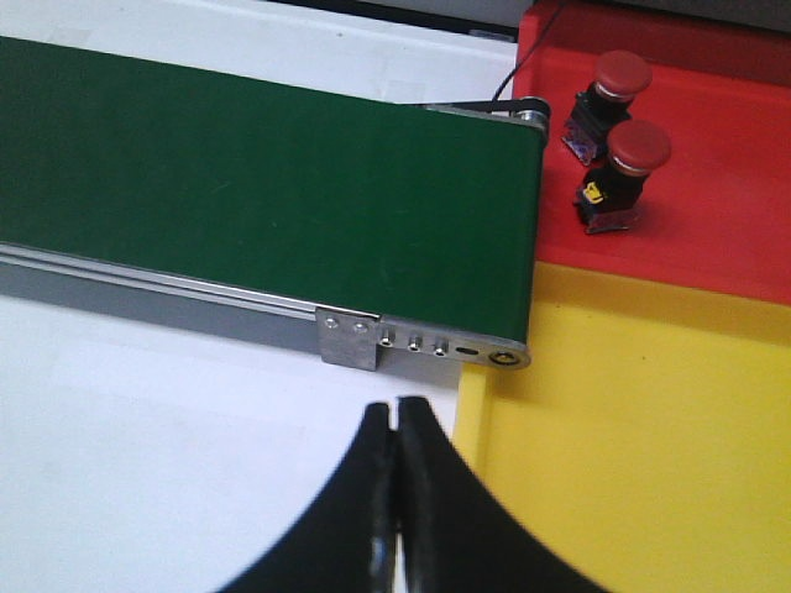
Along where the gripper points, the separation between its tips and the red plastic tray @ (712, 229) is 12.9 inches.
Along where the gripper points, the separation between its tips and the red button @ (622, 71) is 13.0 inches.
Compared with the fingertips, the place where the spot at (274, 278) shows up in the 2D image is higher.
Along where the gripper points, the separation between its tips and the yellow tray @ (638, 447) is 8.0 inches.
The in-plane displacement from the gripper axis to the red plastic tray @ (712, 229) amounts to 8.8 inches to the right and 1.9 inches down.
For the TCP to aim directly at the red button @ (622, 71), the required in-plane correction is 5.8 inches to the right and 2.3 inches up.
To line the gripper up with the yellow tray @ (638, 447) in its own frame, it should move 5.5 inches to the right and 5.7 inches down.
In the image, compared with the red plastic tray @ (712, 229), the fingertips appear lower.
